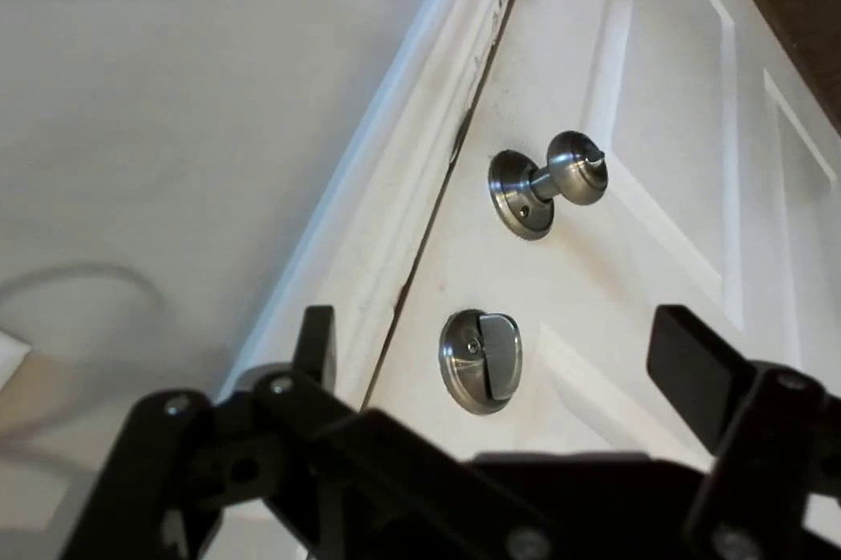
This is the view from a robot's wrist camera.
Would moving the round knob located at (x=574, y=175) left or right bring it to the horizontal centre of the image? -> Left
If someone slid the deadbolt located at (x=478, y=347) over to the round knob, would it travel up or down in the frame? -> Up
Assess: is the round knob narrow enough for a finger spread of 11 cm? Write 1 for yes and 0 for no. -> 1
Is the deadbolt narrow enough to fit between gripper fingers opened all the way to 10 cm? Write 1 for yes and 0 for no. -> 1
